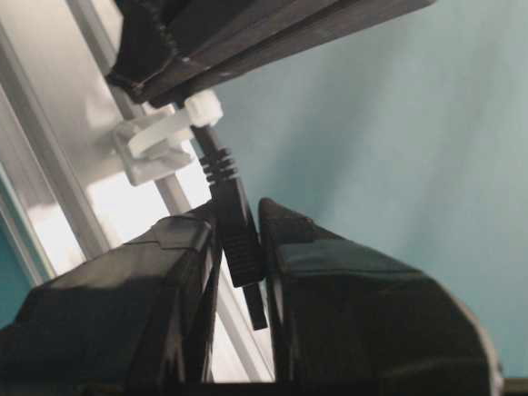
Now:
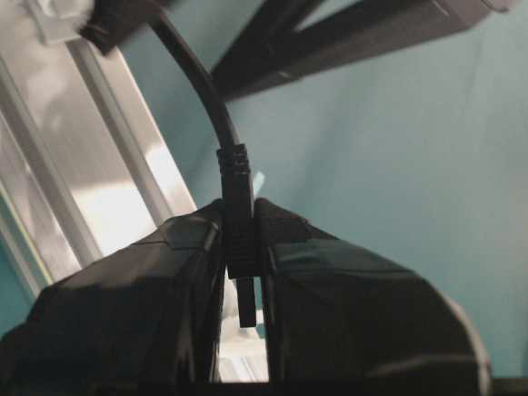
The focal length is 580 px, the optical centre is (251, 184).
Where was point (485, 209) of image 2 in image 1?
out of view
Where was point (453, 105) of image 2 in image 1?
out of view
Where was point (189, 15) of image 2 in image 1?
[274, 123]
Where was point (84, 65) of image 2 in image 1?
[176, 206]
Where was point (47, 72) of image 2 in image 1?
[139, 219]
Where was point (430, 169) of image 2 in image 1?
[525, 261]
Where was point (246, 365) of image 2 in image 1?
out of view
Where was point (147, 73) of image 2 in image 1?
hidden
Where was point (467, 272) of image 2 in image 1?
out of view
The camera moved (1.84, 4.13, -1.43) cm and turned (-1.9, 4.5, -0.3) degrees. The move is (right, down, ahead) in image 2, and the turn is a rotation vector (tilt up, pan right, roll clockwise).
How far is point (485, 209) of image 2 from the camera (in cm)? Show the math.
Match in image 1: out of view, so can't triangulate
Estimated depth ~ 36.8 cm
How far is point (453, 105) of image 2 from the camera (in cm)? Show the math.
Match in image 1: out of view, so can't triangulate
Estimated depth ~ 36.7 cm
